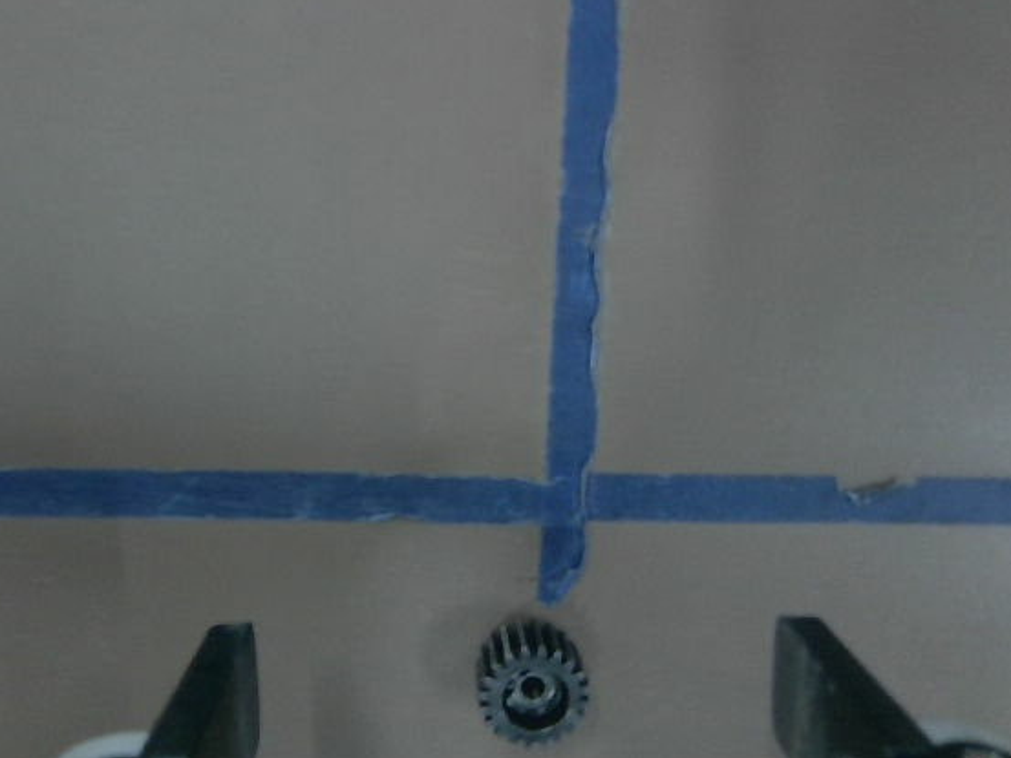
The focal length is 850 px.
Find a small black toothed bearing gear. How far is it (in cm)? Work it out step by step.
Position in the image: (534, 685)
Opposite edges: (478, 682), (587, 682)
Apparent size = 587 - 478 = 109 px
Actual size ≈ 2.2 cm
Depth = focal length · actual size / apparent size = 850 · 2.2 / 109 = 17.2 cm
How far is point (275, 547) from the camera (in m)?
0.17
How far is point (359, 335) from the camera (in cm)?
16.5
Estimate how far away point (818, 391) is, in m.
0.17
